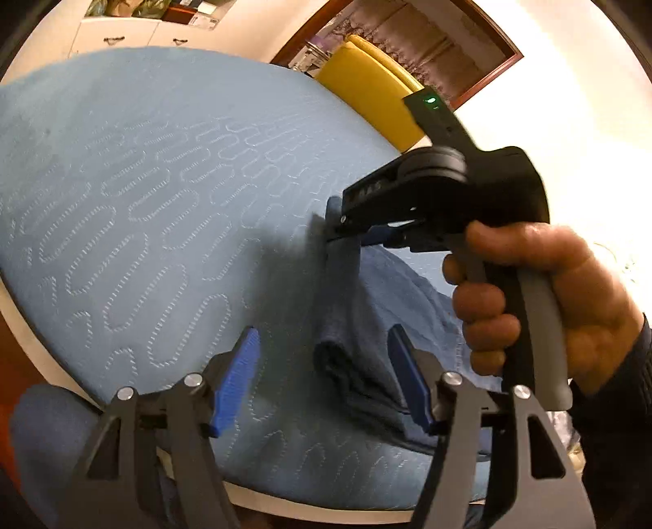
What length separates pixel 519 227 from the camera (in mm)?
92

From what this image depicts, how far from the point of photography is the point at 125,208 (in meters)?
0.13

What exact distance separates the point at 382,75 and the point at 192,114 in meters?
1.45

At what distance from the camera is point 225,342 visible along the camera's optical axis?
143 mm

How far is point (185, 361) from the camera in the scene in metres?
0.12

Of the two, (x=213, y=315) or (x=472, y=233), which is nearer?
(x=472, y=233)

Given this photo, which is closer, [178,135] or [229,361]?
[229,361]

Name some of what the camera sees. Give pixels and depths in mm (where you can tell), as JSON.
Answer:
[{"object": "pants", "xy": [391, 293]}, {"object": "yellow chair", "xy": [367, 94], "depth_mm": 1289}]

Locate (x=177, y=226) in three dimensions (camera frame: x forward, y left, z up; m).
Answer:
(0.160, 0.108, 0.032)

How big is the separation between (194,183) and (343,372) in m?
0.20

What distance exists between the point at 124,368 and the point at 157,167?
16.5 centimetres

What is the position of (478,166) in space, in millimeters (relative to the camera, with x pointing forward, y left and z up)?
(98, -74, 50)

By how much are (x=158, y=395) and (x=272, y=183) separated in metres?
0.25

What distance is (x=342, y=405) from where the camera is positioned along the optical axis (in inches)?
6.79

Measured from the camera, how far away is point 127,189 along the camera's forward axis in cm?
14.0

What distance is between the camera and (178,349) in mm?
120

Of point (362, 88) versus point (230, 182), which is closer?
point (230, 182)

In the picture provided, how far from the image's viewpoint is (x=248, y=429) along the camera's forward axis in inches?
4.70
